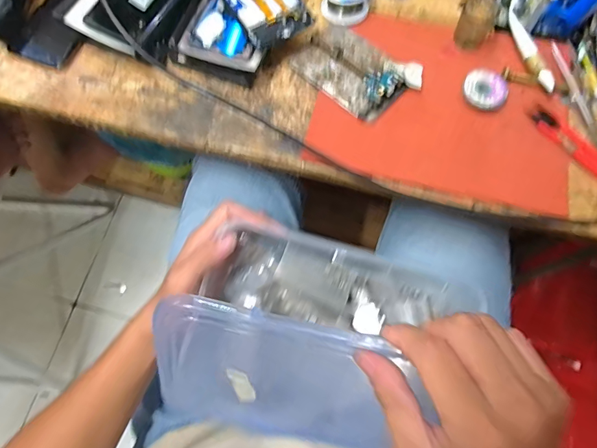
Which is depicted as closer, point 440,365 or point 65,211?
point 440,365

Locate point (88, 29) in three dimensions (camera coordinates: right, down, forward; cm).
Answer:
(-22.6, -21.0, 43.7)

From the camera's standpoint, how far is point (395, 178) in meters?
0.413

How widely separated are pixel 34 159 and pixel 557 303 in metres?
1.103

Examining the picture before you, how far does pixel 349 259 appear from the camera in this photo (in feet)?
1.430

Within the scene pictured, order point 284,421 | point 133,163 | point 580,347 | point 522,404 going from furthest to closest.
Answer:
point 133,163
point 580,347
point 284,421
point 522,404

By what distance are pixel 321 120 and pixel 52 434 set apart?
37.1 cm

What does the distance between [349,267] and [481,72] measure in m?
0.241

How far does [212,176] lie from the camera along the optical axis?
487mm

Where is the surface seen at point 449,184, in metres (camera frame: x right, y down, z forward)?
(0.145, -0.039, 0.409)

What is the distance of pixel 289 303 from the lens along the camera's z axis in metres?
0.431

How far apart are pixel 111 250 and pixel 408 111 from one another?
0.910 metres

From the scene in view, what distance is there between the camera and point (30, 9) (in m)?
0.463

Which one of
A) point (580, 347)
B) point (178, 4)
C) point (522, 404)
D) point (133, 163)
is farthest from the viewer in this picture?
point (133, 163)

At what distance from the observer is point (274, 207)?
1.590ft

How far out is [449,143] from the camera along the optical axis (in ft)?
1.373

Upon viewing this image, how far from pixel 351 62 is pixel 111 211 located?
875 mm

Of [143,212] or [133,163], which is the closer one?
[133,163]

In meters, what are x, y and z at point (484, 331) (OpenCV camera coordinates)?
(0.102, 0.059, 0.241)

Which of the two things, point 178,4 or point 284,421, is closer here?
point 284,421

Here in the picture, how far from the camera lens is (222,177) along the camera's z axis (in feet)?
1.579

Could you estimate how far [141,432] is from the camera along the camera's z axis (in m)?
0.459

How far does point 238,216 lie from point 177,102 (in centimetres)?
14.7
